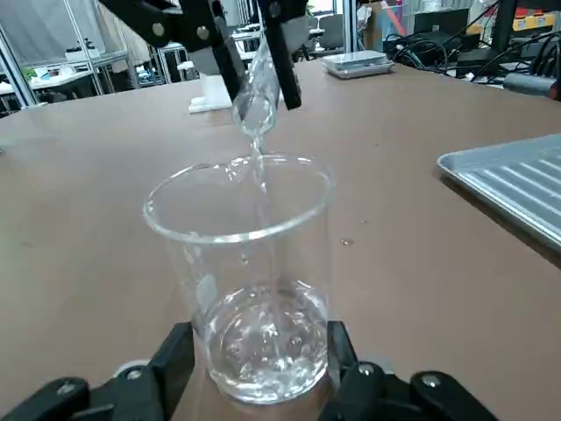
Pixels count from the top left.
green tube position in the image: not found
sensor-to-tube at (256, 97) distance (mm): 180
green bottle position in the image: no green bottle visible
